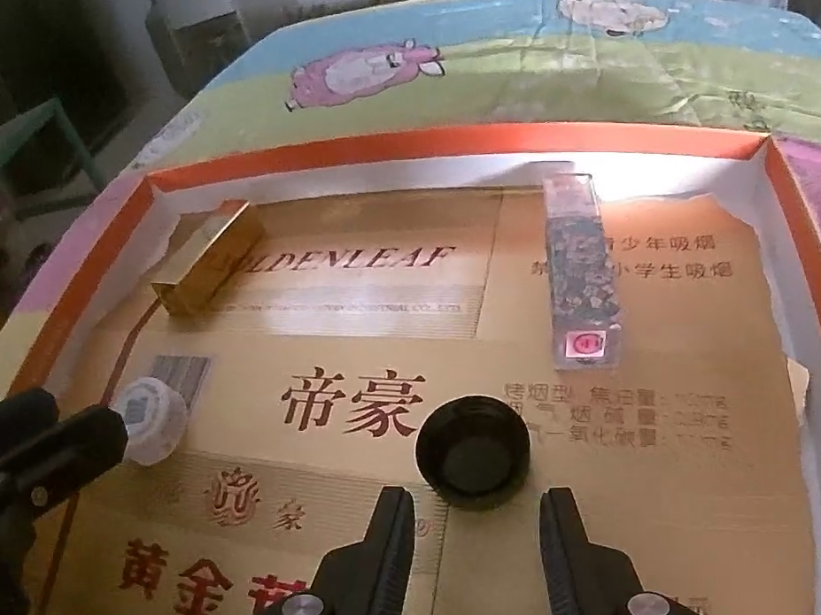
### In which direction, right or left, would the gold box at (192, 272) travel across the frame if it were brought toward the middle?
Right.

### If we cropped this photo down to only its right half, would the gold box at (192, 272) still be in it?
No.

